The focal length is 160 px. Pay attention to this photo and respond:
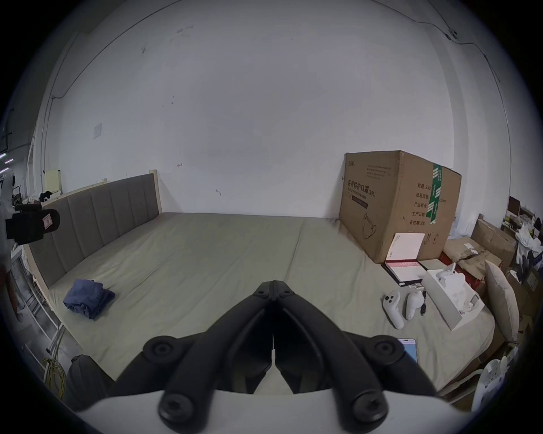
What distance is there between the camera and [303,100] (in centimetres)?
90.9

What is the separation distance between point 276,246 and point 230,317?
69.7 cm

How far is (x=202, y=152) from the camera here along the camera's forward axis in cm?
107.1

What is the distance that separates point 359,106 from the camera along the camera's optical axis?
877mm

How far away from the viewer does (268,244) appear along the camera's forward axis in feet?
2.521

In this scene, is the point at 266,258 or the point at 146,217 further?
the point at 146,217

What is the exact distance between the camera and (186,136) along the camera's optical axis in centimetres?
102.8

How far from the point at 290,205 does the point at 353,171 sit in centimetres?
50.8

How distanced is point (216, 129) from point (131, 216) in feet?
2.869

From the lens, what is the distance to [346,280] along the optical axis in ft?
1.691

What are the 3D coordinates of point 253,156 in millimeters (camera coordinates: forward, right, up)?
(1071, -128, 430)

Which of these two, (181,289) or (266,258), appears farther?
(266,258)

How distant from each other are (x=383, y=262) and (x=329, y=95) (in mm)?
1112

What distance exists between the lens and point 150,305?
13.78 inches

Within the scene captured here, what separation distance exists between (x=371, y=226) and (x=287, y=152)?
28.27 inches

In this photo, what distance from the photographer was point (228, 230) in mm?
904

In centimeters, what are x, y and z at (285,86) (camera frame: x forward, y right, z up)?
(87.7, 9.8, 91.4)

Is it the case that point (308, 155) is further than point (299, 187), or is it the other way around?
point (299, 187)

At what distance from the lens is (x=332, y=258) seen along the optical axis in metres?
0.659

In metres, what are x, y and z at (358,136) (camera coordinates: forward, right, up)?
(0.966, 0.633, 0.592)

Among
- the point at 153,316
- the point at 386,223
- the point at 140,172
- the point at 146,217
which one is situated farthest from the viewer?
the point at 140,172

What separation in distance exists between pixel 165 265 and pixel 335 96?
142.1 centimetres

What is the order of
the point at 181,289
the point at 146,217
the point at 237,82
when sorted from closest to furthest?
1. the point at 181,289
2. the point at 237,82
3. the point at 146,217
